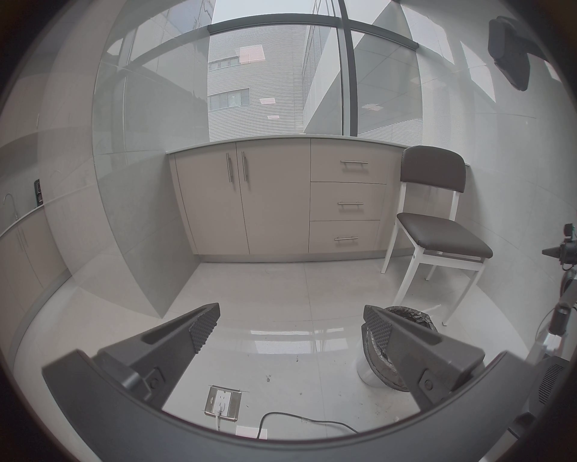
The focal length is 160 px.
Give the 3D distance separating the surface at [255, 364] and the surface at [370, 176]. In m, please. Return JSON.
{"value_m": 1.044}
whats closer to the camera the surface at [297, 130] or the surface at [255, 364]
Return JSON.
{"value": "surface at [255, 364]"}
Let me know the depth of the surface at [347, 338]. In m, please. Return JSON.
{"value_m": 0.564}
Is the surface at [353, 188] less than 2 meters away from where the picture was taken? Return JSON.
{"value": true}
